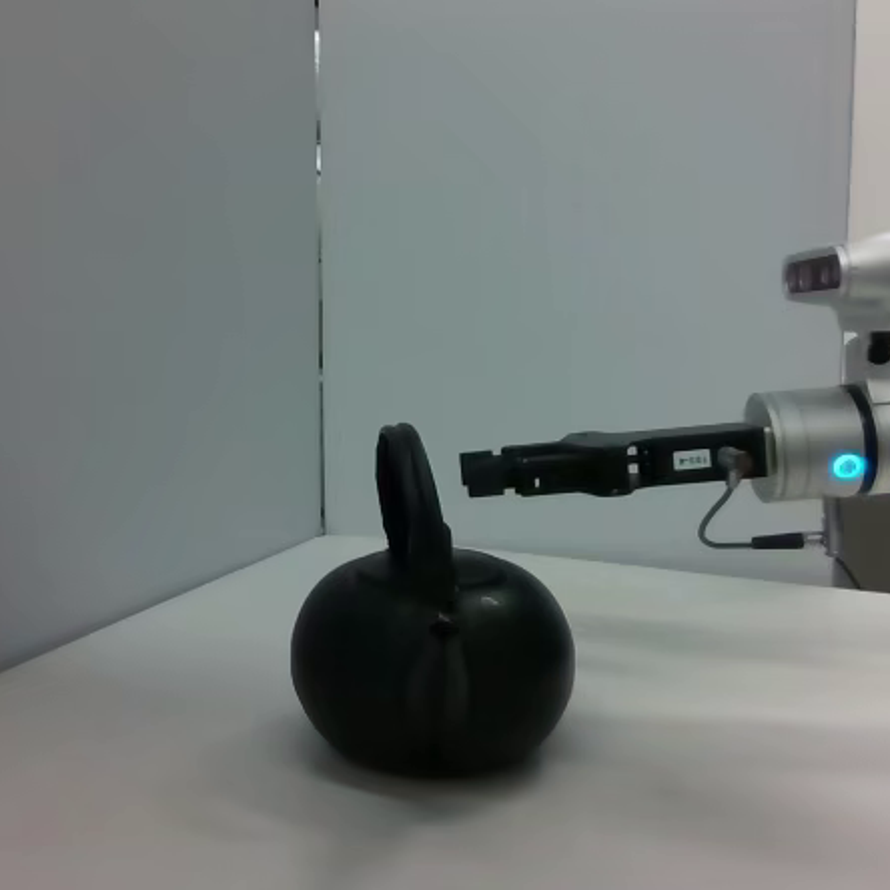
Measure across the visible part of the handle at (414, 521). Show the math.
True size ≈ 8.1 cm
Opposite edges: (391, 428), (435, 601)
Size in the image = sqrt((435 - 391)^2 + (601 - 428)^2) = 179 px
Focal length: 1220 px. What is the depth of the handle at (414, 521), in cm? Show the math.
Distance = focal length * true size / size in the image = 1220 * 8.1 / 179 = 55.2 cm
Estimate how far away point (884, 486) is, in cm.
60.3
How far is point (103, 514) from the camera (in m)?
0.77
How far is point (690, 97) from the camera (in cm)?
85.5
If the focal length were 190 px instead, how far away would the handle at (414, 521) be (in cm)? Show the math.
Distance = focal length * true size / size in the image = 190 * 8.1 / 179 = 8.6 cm
